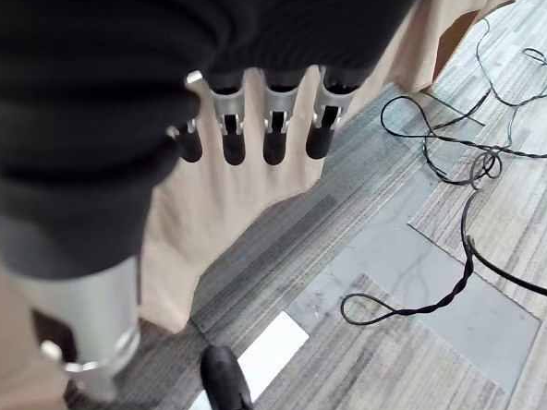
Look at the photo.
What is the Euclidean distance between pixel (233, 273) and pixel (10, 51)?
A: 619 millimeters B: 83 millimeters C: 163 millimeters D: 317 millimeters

A: 619 millimeters

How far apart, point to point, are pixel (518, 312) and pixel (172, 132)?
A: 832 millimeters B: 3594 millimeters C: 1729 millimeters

A: 832 millimeters

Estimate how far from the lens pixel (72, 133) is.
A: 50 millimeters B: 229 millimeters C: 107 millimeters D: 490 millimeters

A: 50 millimeters

